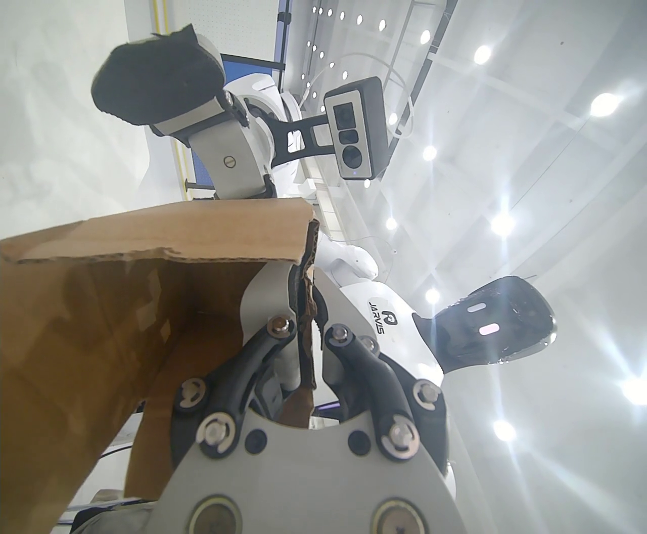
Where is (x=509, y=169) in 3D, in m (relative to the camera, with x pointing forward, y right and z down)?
(3.413, 2.964, -1.512)

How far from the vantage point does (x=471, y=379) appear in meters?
3.725

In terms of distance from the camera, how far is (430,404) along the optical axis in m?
0.067

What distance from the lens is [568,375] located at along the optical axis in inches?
104.60

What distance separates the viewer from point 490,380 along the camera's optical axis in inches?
137.28

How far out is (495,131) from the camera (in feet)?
11.516

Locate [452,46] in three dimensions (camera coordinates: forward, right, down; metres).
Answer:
(3.779, 2.429, -3.801)

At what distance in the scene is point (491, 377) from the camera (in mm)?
3476

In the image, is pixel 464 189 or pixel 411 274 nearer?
pixel 464 189

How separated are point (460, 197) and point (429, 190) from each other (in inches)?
25.24

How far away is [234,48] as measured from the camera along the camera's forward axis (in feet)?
7.146

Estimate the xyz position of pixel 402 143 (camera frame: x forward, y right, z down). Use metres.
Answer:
(5.037, 1.970, -2.713)

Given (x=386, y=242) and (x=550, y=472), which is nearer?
(x=550, y=472)

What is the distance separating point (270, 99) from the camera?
0.253 metres

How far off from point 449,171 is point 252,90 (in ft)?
16.305

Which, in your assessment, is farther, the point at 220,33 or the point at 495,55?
the point at 495,55

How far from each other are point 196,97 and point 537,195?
4.529 m

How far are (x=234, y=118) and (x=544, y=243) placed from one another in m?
4.435

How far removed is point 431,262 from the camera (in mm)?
4555

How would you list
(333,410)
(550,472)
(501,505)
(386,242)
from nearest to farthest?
(333,410) → (550,472) → (501,505) → (386,242)

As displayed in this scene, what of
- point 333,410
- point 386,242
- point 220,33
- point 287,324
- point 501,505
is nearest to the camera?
point 287,324

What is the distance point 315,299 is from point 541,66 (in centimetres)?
490.7

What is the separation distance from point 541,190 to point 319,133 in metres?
4.402
